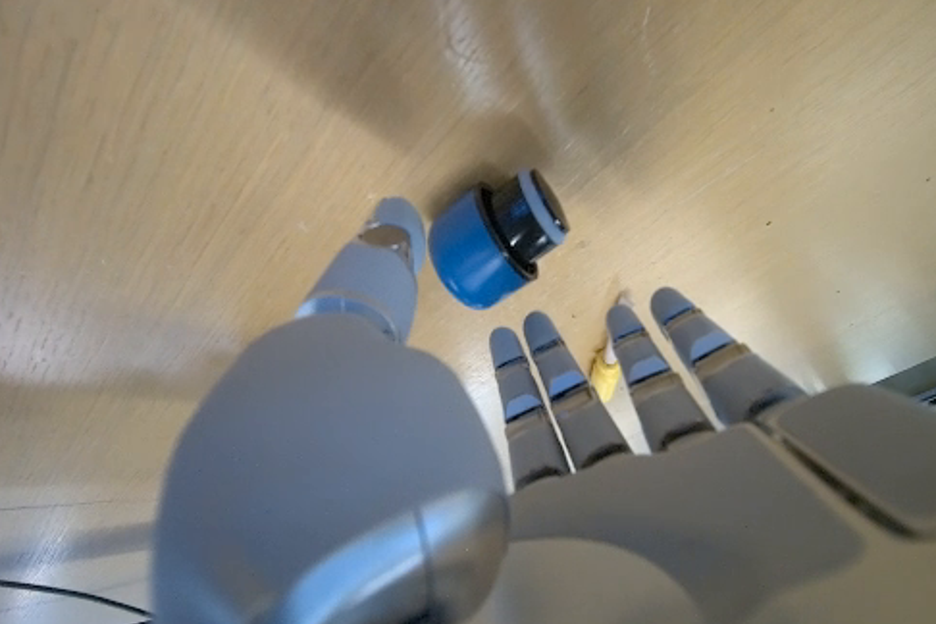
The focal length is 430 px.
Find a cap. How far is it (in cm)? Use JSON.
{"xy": [495, 235], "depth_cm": 16.8}
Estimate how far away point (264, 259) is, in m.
0.185
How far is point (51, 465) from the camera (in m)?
0.270
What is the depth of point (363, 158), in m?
0.160
